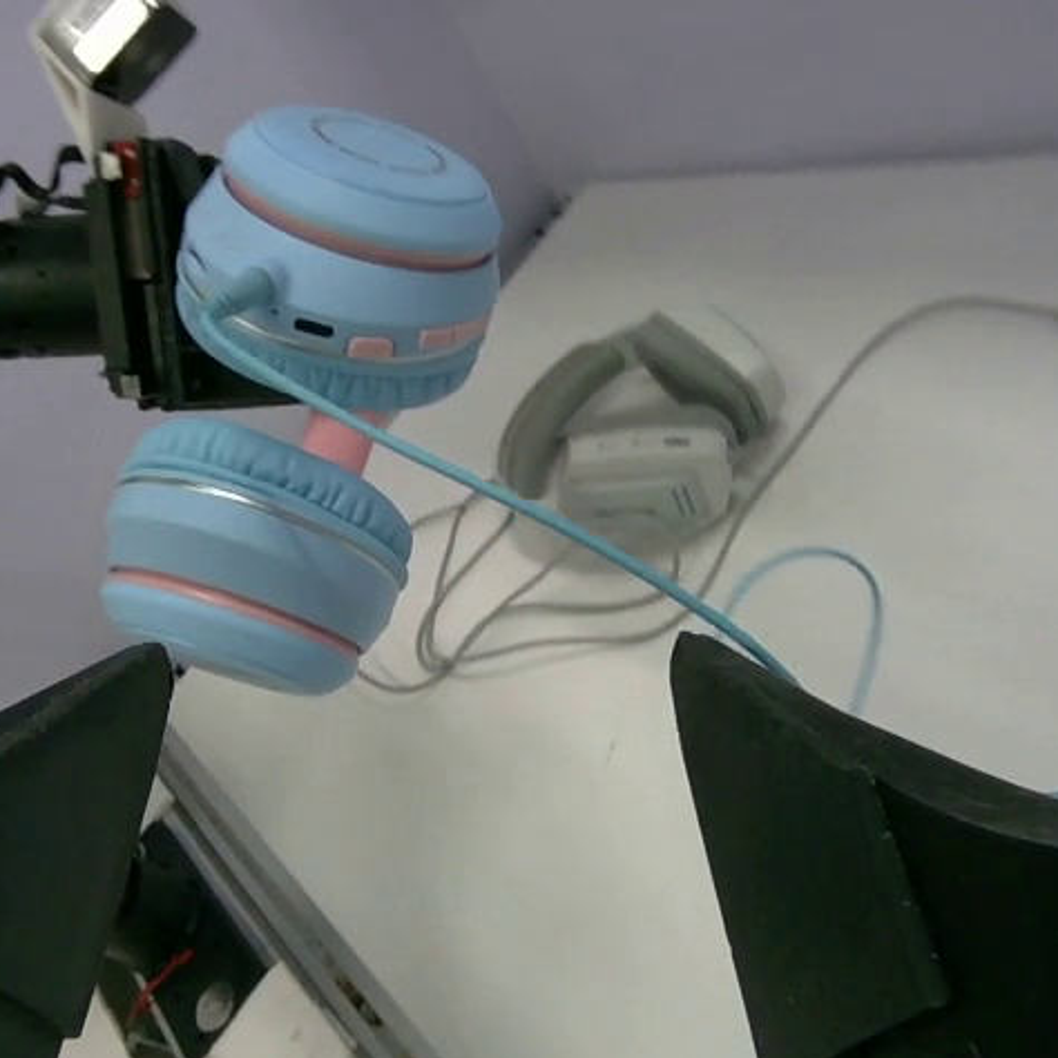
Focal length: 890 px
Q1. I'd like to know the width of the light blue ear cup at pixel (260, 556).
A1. 75 mm

